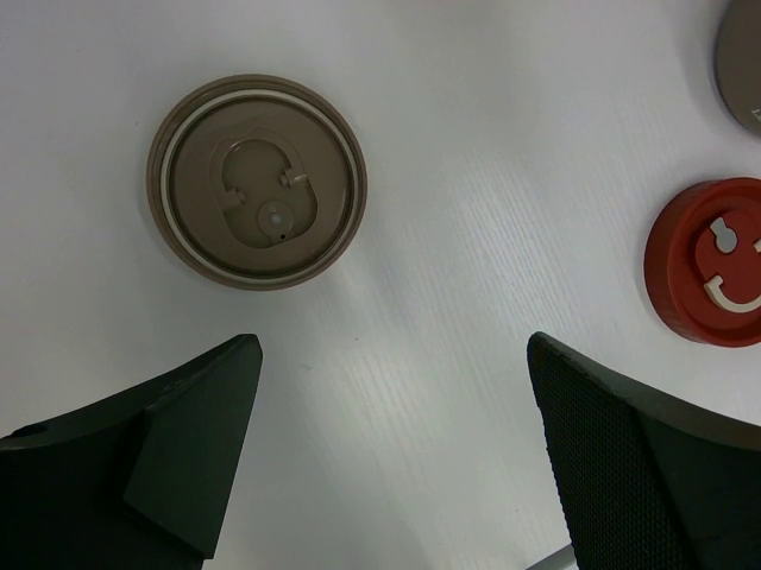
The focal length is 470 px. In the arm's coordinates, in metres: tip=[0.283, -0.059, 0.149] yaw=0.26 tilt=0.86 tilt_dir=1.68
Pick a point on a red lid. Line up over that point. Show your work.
Red lid: at (704, 242)
Where the gripper would land: (355, 314)
Error right in the picture ≈ 0.227 m
Error up in the picture ≈ 0.044 m
Picture right, in the arm's axes = (cos(yaw), sin(yaw)) = (cos(0.26), sin(0.26)) = (0.966, 0.257)
Picture up, in the arm's axes = (-sin(yaw), cos(yaw)) = (-0.257, 0.966)
Move = error right × picture right + error up × picture up = 0.227 × (0.966, 0.257) + 0.044 × (-0.257, 0.966) = (0.208, 0.101) m
Goal = tip + move = (0.283, -0.059) + (0.208, 0.101) = (0.491, 0.042) m
Length of the move = √(0.208² + 0.101²) = 0.231 m
Lined up before moving (within 0.02 m)? 0.231 ≥ 0.02, so no
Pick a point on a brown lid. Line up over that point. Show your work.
Brown lid: at (257, 177)
Where the gripper would land: (355, 314)
Error right in the picture ≈ -0.054 m
Error up in the picture ≈ 0.077 m
Picture right, in the arm's axes = (cos(yaw), sin(yaw)) = (cos(0.26), sin(0.26)) = (0.966, 0.257)
Picture up, in the arm's axes = (-sin(yaw), cos(yaw)) = (-0.257, 0.966)
Move = error right × picture right + error up × picture up = -0.054 × (0.966, 0.257) + 0.077 × (-0.257, 0.966) = (-0.072, 0.061) m
Goal = tip + move = (0.283, -0.059) + (-0.072, 0.061) = (0.211, 0.002) m
Length of the move = √((-0.072)² + 0.061²) = 0.094 m
Lined up before moving (within 0.02 m)? 0.094 ≥ 0.02, so no
